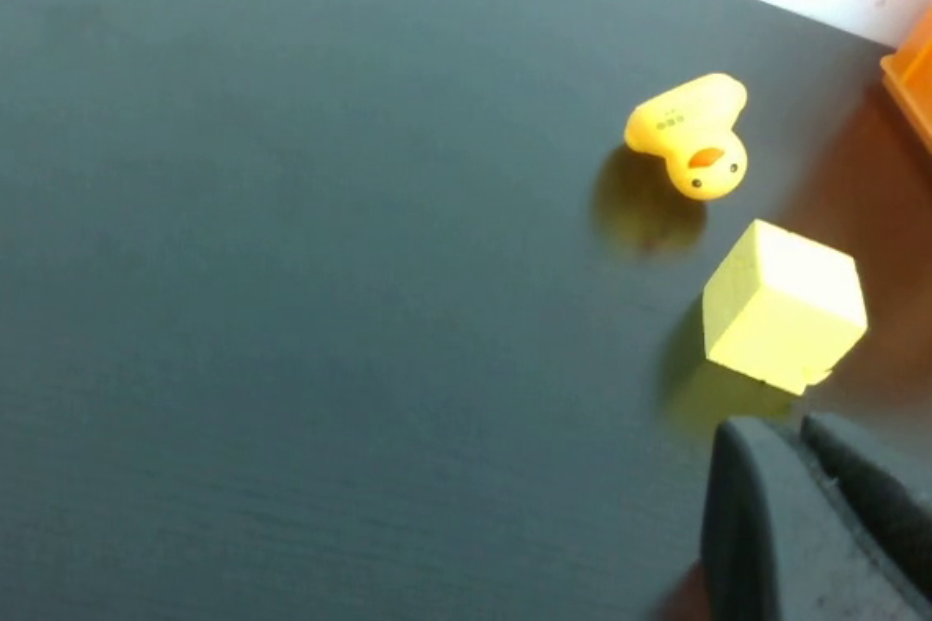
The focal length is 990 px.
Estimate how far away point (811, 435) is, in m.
0.105
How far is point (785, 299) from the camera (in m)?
0.316
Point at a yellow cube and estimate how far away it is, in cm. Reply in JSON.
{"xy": [785, 313], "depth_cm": 31.9}
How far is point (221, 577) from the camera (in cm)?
22.6
